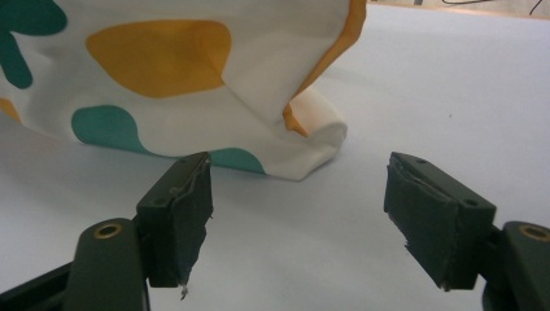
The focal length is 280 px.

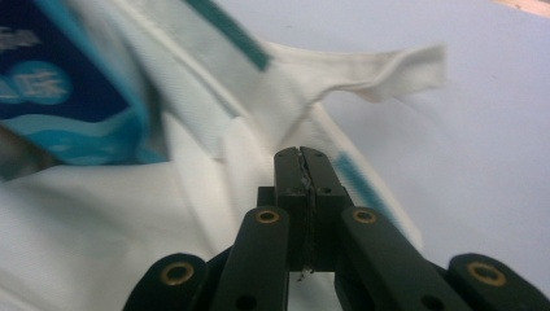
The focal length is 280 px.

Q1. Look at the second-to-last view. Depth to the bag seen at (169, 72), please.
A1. Approx. 19.4 cm.

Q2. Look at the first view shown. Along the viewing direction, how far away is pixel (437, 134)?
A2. Approx. 22.0 cm.

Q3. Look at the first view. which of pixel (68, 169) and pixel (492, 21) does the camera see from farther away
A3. Pixel (492, 21).

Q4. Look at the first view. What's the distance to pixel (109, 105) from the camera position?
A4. Approx. 21.5 cm.

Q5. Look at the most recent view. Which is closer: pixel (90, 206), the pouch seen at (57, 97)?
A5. The pouch seen at (57, 97).

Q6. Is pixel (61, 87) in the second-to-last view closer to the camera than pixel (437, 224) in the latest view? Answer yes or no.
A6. No.

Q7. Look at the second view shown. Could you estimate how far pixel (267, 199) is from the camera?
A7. Approx. 8.9 cm.

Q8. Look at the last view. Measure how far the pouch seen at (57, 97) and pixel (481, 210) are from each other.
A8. Approx. 21.4 cm.

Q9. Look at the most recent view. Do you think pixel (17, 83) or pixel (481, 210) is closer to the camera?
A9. Pixel (17, 83).

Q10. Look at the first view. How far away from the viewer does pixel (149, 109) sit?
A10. Approx. 21.6 cm.

